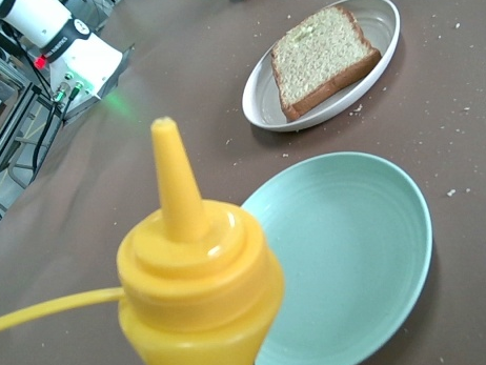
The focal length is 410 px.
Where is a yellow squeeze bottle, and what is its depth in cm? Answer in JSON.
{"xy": [202, 276], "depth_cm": 8.9}
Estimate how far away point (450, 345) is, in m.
0.248
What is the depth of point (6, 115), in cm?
186.0
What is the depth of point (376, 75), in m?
0.397
